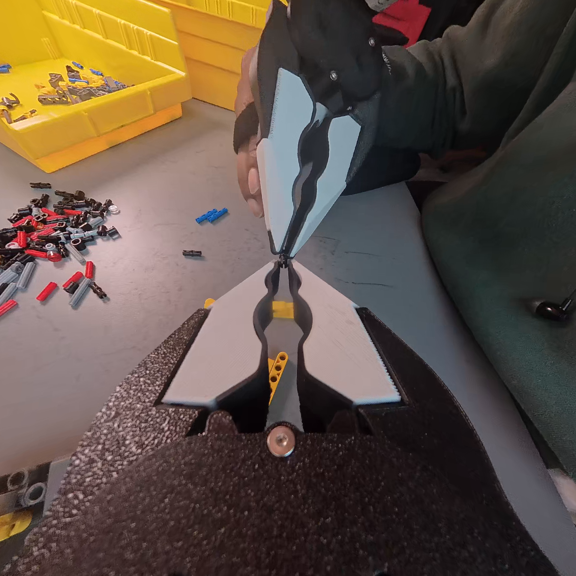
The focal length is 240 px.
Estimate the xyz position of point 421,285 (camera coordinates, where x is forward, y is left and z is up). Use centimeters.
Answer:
(23.3, -12.9, 0.2)

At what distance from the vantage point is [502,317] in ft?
0.580

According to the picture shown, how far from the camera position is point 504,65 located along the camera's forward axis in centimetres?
23.8

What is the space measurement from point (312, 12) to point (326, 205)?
0.106m

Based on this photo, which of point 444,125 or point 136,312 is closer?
point 136,312

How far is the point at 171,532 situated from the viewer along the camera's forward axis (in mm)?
40

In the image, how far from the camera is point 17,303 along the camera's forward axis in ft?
0.594

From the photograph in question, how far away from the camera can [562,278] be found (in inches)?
6.02

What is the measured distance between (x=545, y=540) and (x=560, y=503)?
0.026 metres

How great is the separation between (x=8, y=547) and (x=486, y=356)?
30.7 cm

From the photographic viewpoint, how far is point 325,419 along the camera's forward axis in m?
0.075

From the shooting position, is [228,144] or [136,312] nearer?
[136,312]

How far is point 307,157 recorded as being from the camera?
0.185 metres

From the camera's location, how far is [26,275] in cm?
18.9

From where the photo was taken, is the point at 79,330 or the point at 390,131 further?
the point at 390,131

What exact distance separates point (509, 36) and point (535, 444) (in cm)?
35.4

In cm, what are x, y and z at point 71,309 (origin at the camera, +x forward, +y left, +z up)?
(18.3, 16.4, -1.6)

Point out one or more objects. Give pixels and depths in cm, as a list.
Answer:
- grey table (149, 311): 18.9 cm
